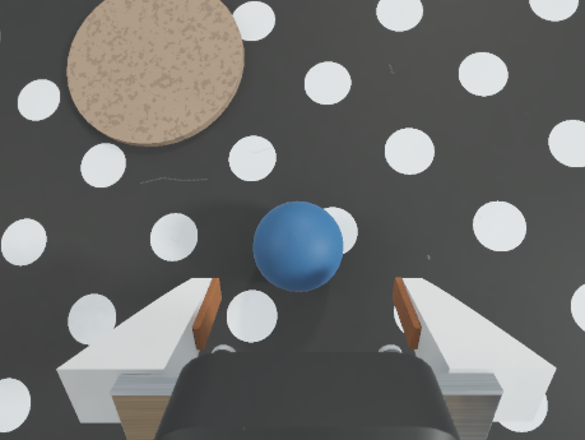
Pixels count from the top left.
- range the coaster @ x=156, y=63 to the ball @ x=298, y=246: 14 centimetres.
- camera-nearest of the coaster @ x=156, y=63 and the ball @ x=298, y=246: The ball.
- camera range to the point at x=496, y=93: 19 centimetres.
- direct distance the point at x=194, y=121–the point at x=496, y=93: 16 centimetres.
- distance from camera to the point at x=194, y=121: 20 centimetres.
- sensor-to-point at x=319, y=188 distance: 19 centimetres.
